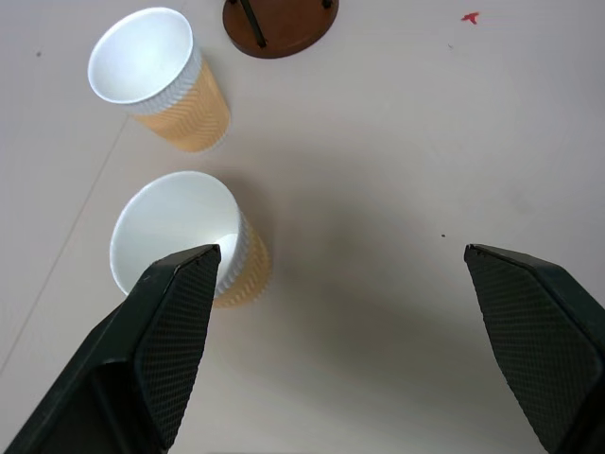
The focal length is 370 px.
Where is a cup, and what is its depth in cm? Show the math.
Location: (147, 68)
Edge pixels: (118, 104), (207, 63)
Size in the image = √((207 - 118)² + (104 - 63)²) = 98 px
True size ≈ 6.5 cm
Distance = focal length · true size / size in the image = 370 · 6.5 / 98 = 24.5 cm
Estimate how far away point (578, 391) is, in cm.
6.2
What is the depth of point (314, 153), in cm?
28.7
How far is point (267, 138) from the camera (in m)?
0.301
